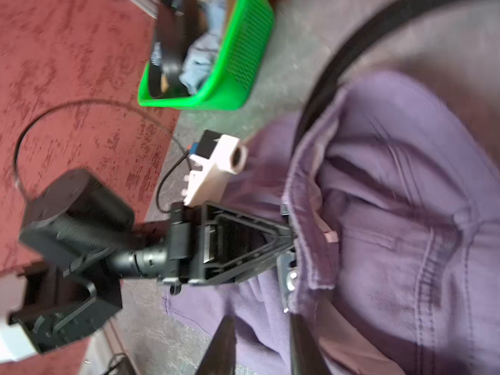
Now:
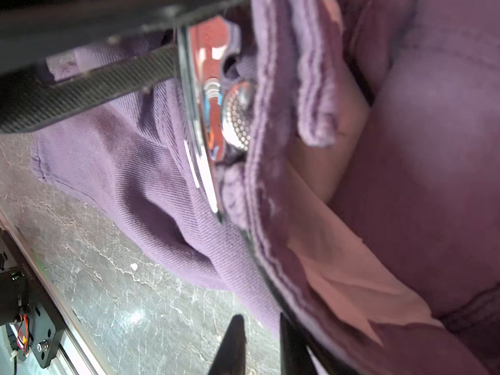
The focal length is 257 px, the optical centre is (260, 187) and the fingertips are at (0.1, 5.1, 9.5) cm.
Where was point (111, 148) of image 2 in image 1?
[217, 287]
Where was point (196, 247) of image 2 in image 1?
[265, 343]
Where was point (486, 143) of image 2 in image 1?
[380, 273]
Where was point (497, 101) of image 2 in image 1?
[378, 256]
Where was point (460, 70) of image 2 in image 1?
[361, 245]
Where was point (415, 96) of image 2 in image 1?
[349, 259]
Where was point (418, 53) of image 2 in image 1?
[347, 239]
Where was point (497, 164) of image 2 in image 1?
[391, 282]
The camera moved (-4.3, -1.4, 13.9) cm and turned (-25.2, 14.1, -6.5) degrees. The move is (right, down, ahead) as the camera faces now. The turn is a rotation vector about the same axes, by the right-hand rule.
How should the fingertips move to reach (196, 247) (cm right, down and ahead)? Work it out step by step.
In image 1: (265, 343)
Lens distortion: small, but non-square pixels can throw off triangulation
Depth ≈ 14.7 cm
Right of the camera ≈ -3.7 cm
Down from the camera ≈ 3.2 cm
Offset = (right, down, depth) − fingertips = (-3.7, 3.2, 14.7) − (0.1, 5.1, 9.5) = (-3.8, -1.9, 5.2) cm
Is that point where the fingertips would close? no
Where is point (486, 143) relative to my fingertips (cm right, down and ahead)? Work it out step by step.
In image 1: (380, 273)
Lens distortion: small
Corrected for the turn = (380, 273) rotated by (25.2, -14.1, 6.5) degrees = (302, 163)
Shift in x = 302 − 486 = -184 px
Pixels from centre = 302 − 260 = 42 px
Depth = (focal length × move right − pixels from centre × move ahead) / shift = (257 × (-4.3) − 42 × 13.9) / (-184) = (-1105.1 − 583.8) / (-184) = -1688.9 / (-184) = 9.2 cm
Right of the camera = (x − centre x) × depth / focal length = (486 − 260) × 9.2 / 257 = 8.1 cm
Down from the camera = (y − centre y) × depth / focal length = (143 − 187) × 9.2 / 257 = -1.6 cm
Offset = (right, down, depth) − fingertips = (8.1, -1.6, 9.2) − (0.1, 5.1, 9.5) = (8.0, -6.7, -0.3) cm
Is that point where the fingertips would close? no
